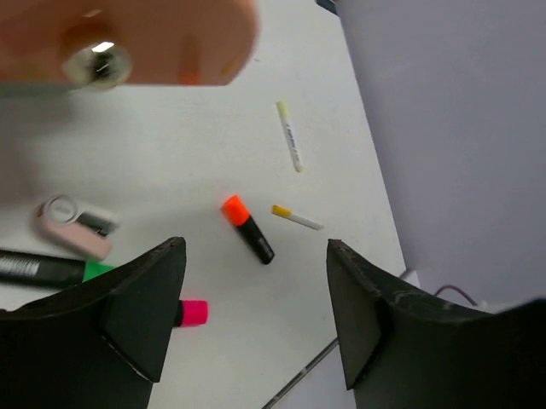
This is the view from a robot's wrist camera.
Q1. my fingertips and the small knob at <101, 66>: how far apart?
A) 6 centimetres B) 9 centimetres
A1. B) 9 centimetres

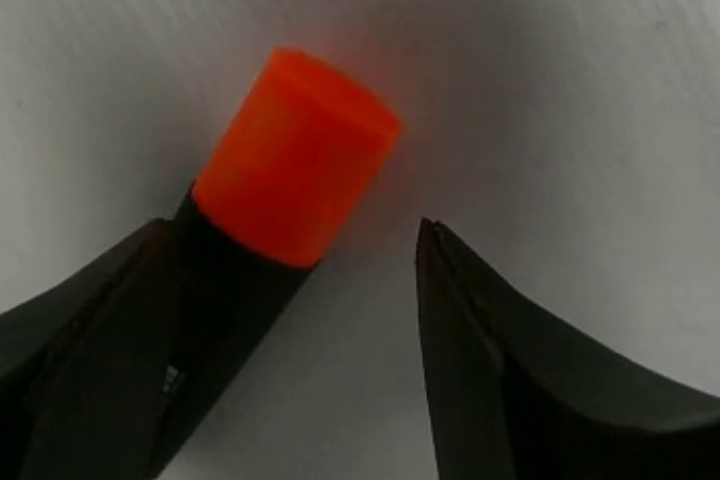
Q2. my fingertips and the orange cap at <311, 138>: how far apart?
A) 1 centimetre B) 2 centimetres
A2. B) 2 centimetres

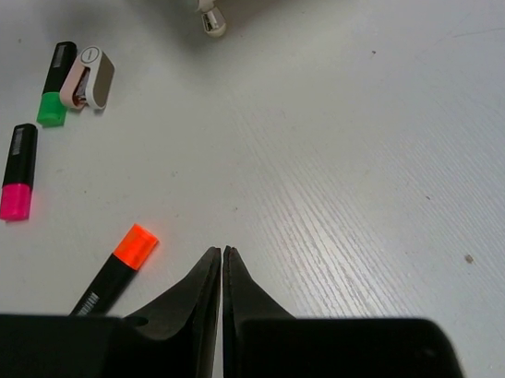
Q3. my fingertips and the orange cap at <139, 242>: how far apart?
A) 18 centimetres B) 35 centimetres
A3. A) 18 centimetres

